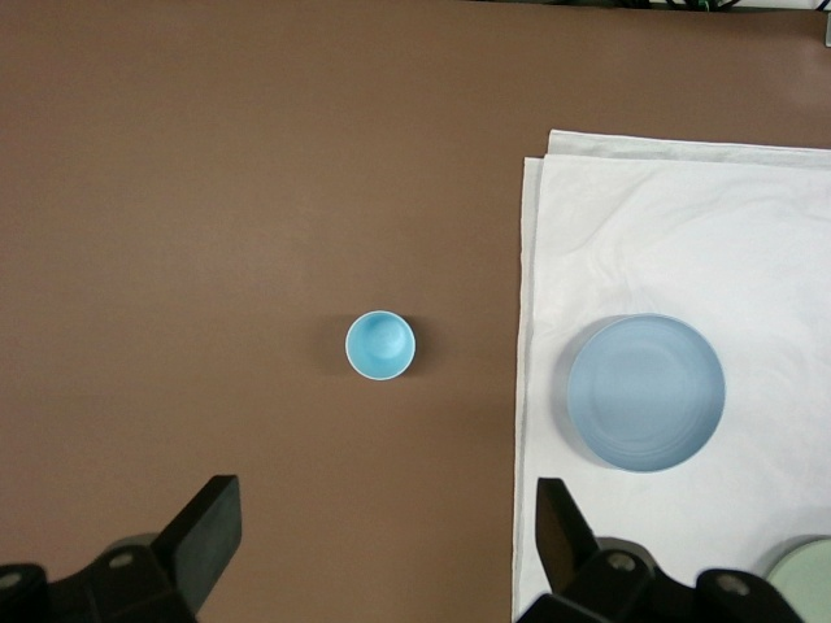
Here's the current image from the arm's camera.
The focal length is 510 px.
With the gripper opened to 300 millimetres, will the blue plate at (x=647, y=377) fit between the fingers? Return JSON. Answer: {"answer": true}
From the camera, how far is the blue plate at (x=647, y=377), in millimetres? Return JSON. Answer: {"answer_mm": 631}
